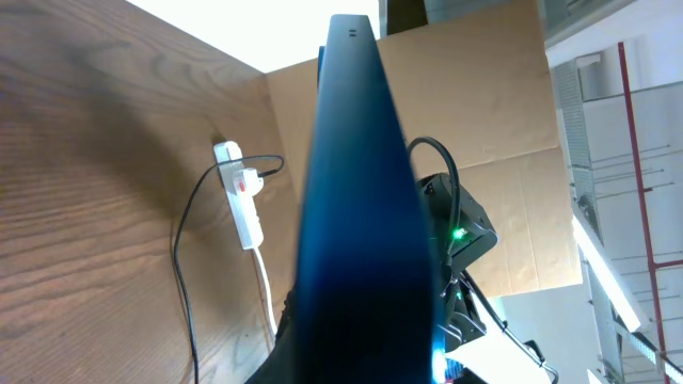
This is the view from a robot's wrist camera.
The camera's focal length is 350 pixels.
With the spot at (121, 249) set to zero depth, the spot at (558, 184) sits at 57.5 centimetres.
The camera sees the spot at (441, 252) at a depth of 25.4 centimetres.
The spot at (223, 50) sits 77.2 centimetres from the camera.
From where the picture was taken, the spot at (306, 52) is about 94.1 centimetres away.
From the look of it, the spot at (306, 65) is 101.5 centimetres from the camera.
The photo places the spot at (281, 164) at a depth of 100.9 centimetres.
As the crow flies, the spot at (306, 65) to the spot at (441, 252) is 88.6 centimetres.
